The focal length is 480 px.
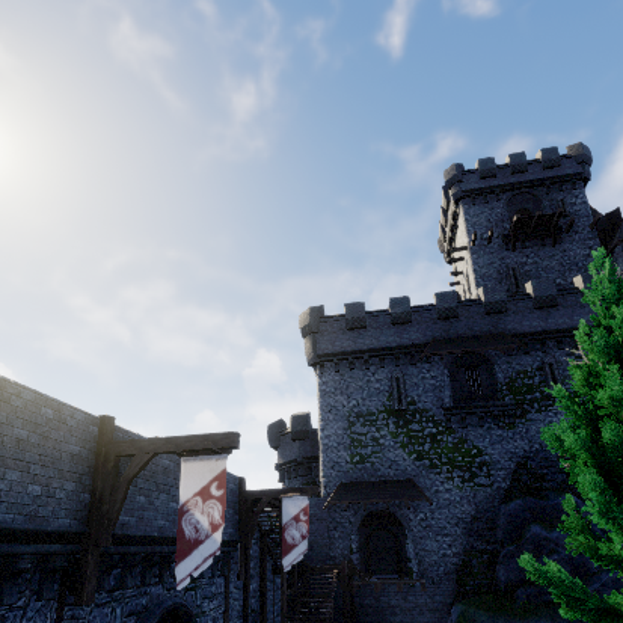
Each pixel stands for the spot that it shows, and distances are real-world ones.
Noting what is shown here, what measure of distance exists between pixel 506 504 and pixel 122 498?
21242mm

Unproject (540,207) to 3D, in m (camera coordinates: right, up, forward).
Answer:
(19.03, 8.28, 41.26)

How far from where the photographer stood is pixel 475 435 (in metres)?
28.3

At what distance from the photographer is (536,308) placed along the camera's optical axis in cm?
3077

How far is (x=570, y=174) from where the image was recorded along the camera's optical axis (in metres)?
41.4

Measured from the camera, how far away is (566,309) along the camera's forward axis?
3046cm

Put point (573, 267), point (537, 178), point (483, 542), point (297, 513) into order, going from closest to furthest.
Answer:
point (297, 513)
point (483, 542)
point (573, 267)
point (537, 178)

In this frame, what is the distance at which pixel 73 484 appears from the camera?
9761 mm

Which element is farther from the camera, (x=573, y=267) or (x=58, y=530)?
(x=573, y=267)

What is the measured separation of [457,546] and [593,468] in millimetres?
23378

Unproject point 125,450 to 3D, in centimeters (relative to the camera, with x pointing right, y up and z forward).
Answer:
(-416, -317, 1057)

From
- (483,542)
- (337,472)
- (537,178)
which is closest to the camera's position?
(483,542)

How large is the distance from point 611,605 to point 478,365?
2610 centimetres

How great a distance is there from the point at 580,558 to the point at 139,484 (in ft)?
67.4

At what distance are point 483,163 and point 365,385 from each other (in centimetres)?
2369

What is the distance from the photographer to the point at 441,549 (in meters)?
25.8

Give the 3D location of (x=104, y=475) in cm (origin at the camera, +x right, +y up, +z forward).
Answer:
(-458, -369, 1035)

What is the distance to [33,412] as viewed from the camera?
29.8ft

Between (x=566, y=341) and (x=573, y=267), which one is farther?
(x=573, y=267)

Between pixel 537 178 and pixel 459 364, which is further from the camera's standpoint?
pixel 537 178

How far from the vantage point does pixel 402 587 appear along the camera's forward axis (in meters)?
22.6

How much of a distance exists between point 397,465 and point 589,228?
83.8 feet

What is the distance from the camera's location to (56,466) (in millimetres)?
9398
